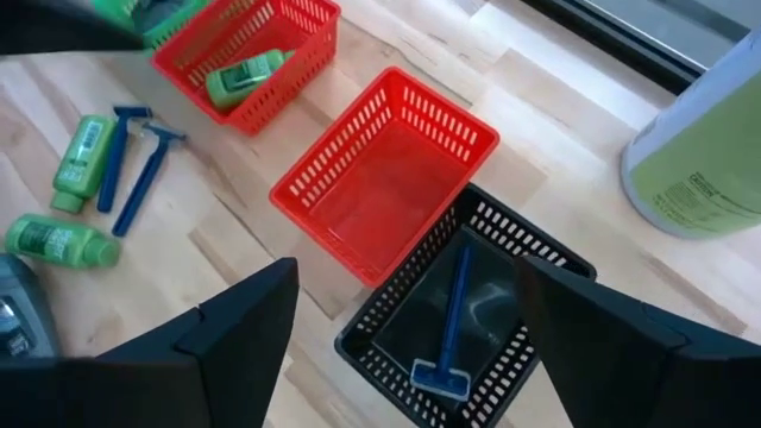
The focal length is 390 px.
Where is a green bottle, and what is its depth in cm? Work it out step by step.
Pixel: (64, 243)
Opposite edges: (58, 263), (67, 222)
Size in the image = sqrt((67 - 58)**2 + (263 - 222)**2) = 42 px
True size ~ 3.7 cm
Depth = focal length * true size / size in the image = 390 * 3.7 / 42 = 34.4 cm
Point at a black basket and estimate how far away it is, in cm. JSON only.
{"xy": [392, 332], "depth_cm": 31.0}
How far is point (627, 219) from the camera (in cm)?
32.2
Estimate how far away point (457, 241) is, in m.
0.327
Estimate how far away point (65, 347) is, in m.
0.337
